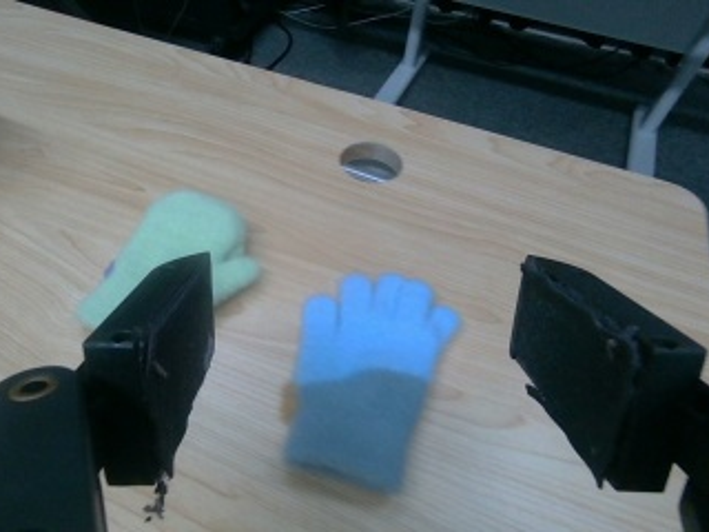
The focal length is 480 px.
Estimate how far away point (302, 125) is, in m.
0.409
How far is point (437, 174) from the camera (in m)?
0.376
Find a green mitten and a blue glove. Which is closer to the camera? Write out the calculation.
Green mitten: at (191, 224), depth ~ 29.9 cm
Blue glove: at (377, 335), depth ~ 26.9 cm
Depths: 26.9 < 29.9
Answer: blue glove
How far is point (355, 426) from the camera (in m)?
0.231
